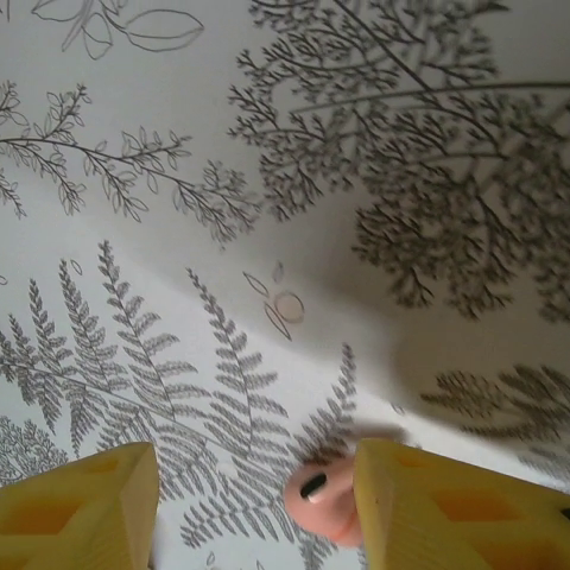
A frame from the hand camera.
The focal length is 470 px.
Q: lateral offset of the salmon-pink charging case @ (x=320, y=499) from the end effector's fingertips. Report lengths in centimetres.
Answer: 1.5 centimeters to the right.
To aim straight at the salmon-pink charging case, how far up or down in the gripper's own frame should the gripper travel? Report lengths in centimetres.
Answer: 1.9 centimeters down.
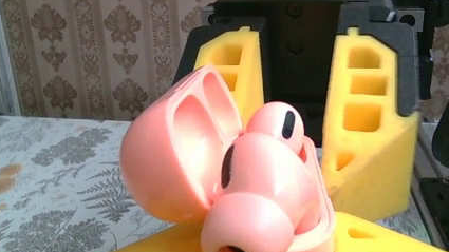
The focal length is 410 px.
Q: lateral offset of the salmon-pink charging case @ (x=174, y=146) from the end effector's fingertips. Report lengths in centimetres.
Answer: 1.5 centimeters to the left.
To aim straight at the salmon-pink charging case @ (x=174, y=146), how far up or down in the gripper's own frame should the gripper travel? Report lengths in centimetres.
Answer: 3.7 centimeters up.
